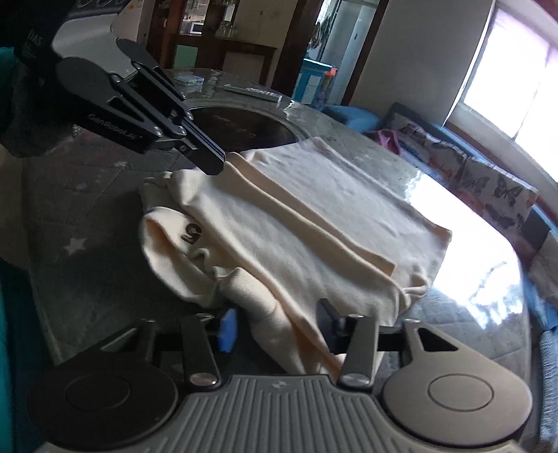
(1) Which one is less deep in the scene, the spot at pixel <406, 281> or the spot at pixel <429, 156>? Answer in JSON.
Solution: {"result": "spot at pixel <406, 281>"}
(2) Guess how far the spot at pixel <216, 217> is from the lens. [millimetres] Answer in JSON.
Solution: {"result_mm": 213}
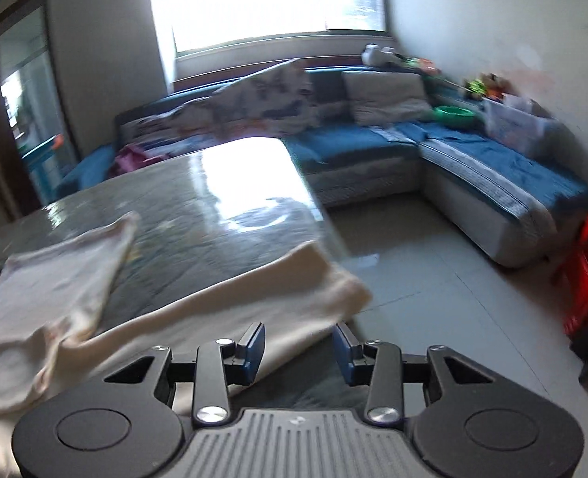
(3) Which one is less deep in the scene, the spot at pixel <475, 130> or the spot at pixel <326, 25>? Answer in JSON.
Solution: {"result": "spot at pixel <475, 130>"}
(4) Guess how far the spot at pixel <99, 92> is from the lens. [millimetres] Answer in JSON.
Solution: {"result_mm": 1527}
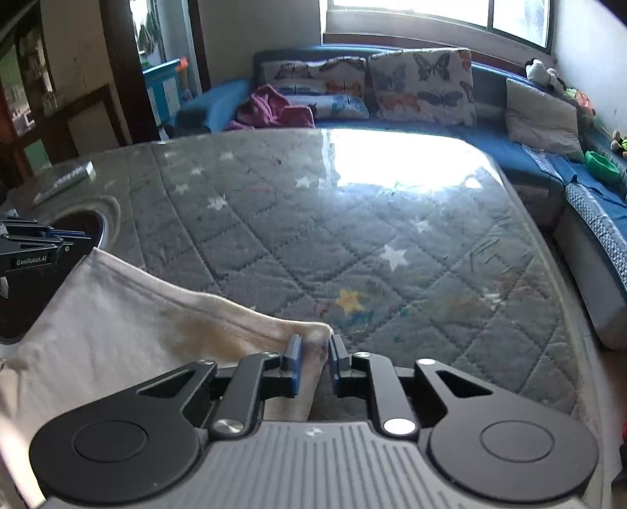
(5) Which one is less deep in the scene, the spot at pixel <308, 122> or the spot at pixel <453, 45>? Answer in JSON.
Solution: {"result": "spot at pixel <308, 122>"}
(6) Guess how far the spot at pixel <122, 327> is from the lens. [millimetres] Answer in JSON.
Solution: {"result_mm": 177}
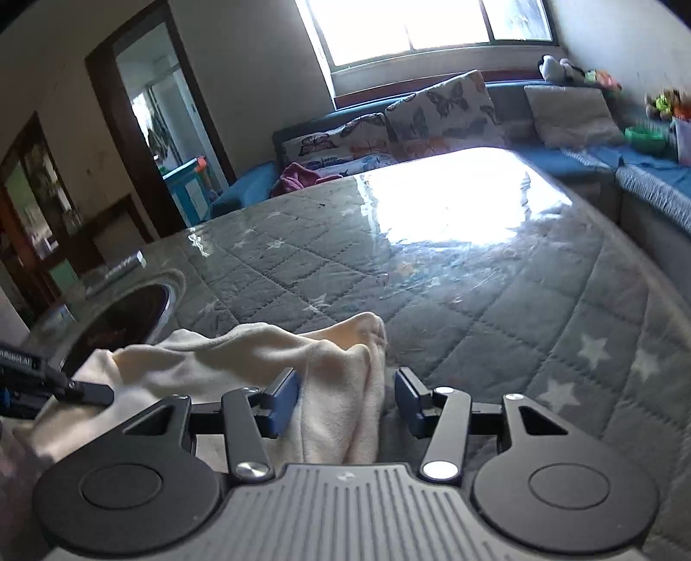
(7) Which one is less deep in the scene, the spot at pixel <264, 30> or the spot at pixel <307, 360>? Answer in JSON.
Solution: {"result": "spot at pixel <307, 360>"}
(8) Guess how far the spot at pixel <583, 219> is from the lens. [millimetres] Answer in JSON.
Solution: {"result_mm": 232}
